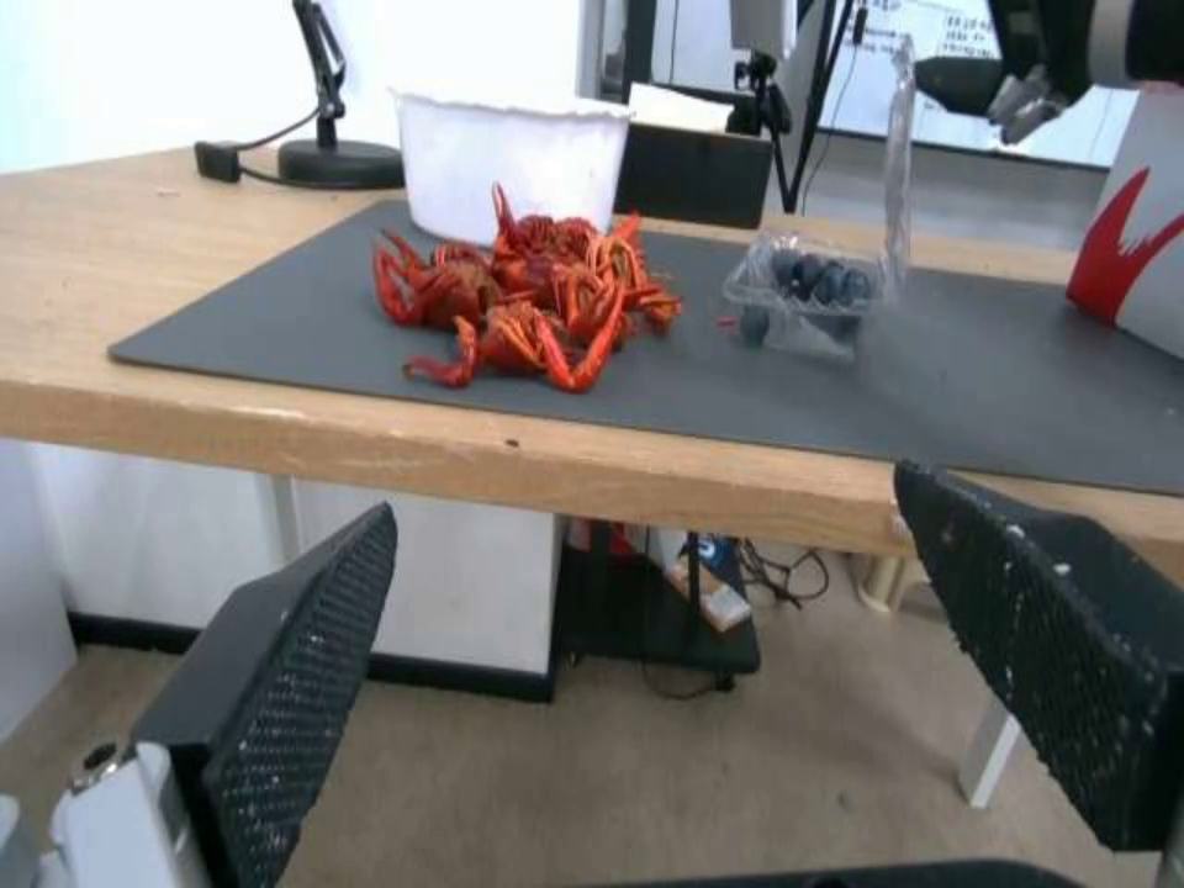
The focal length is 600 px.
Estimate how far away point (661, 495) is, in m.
0.260
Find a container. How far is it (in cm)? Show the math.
Pixel: (553, 152)
Edge pixels: (405, 166), (618, 175)
Apparent span = √((618 - 405)² + (175 - 166)²) = 213 px
Real span ≈ 18.4 cm
Distance from the camera = focal length · real span / apparent span = 600 · 18.4 / 213 = 51.8 cm
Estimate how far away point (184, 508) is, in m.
1.117
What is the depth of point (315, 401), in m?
0.273
